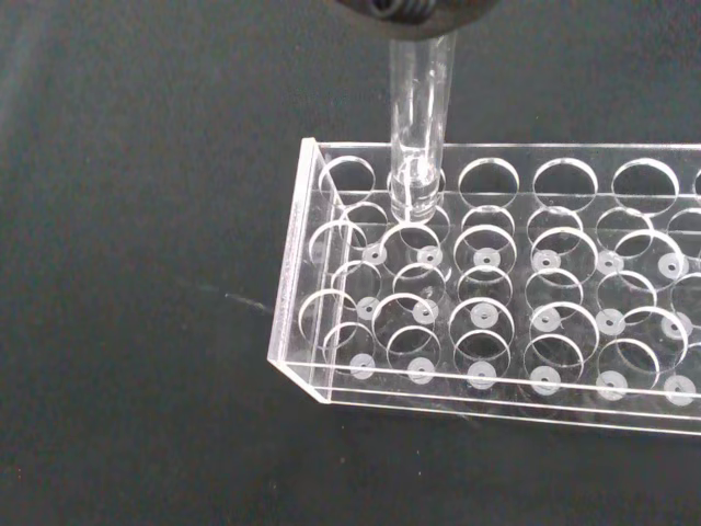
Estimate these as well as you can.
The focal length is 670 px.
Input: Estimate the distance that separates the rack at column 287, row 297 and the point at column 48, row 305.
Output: About 156mm.
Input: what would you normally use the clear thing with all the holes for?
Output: holding test tubes upright
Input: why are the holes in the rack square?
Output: they aren't, they're round
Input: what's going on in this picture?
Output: a clear glass tube with a bit of clear liquid in it is held above a see-through plastic rack with rows of round holes, on a dark surface.
